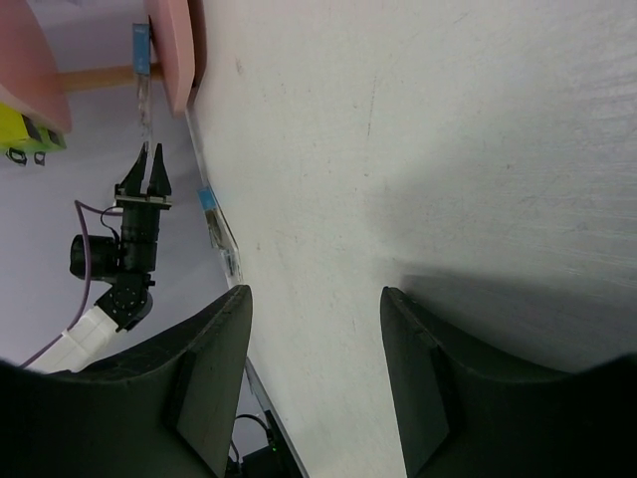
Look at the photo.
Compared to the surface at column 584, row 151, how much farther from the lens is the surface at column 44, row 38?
About 52.9 centimetres
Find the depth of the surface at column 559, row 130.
About 7.5 centimetres
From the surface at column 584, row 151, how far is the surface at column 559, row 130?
About 0.6 centimetres
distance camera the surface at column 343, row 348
About 22.7 centimetres
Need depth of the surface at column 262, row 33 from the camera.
About 22.2 centimetres
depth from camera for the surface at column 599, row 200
About 7.1 centimetres
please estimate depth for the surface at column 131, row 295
About 59.9 centimetres
